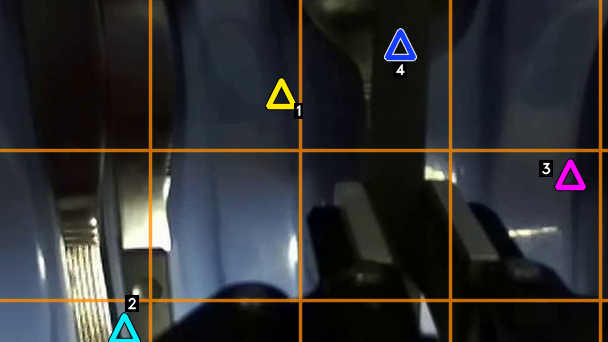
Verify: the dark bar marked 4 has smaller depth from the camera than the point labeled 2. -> yep
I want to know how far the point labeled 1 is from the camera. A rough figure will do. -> 185 mm
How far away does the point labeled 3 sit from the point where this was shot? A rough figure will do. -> 190 mm
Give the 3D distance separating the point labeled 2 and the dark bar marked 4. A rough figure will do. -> 105 mm
